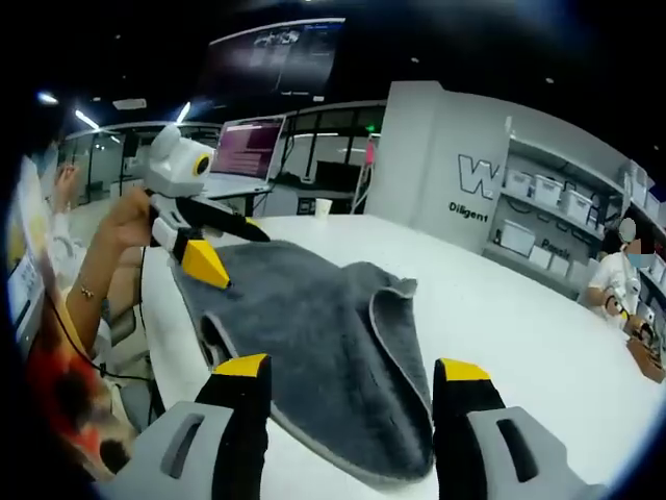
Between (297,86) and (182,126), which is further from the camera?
(182,126)

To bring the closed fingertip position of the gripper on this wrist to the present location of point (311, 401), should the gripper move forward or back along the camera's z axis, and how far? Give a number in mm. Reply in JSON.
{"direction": "forward", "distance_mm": 51}

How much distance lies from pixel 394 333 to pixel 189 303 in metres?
0.310

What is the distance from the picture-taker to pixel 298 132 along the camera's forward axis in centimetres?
437.5

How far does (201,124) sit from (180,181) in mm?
6067

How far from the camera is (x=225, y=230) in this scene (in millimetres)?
259

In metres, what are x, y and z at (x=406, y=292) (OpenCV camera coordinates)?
(0.094, 0.050, 0.327)

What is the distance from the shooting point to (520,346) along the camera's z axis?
301 mm

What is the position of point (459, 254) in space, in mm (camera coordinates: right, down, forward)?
(503, -21, 874)

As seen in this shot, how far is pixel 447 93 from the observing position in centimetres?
205.6

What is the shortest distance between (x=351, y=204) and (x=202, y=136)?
452.3cm

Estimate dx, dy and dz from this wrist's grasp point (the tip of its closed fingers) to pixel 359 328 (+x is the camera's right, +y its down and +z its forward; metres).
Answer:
(0.009, 0.042, 0.170)

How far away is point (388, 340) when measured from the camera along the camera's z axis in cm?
29.0

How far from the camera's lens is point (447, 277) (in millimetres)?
574

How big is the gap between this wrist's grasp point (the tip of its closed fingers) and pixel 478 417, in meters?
0.085

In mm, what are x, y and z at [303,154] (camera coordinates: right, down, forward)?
(-919, -2311, 4397)

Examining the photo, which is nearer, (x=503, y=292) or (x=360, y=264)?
(x=360, y=264)

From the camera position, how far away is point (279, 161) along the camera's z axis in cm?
489.3

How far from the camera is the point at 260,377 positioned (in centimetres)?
8.3

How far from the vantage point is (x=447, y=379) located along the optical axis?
0.075 metres

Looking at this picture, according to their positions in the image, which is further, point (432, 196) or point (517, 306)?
point (432, 196)

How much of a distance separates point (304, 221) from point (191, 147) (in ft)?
2.264

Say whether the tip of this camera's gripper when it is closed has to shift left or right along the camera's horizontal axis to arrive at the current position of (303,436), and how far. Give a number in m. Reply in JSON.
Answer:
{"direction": "left", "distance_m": 0.047}

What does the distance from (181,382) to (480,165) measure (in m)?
2.967

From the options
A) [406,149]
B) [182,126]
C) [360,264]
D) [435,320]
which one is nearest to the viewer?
[435,320]

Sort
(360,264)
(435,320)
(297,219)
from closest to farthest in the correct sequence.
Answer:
1. (435,320)
2. (360,264)
3. (297,219)

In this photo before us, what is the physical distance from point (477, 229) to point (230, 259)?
266.3 cm
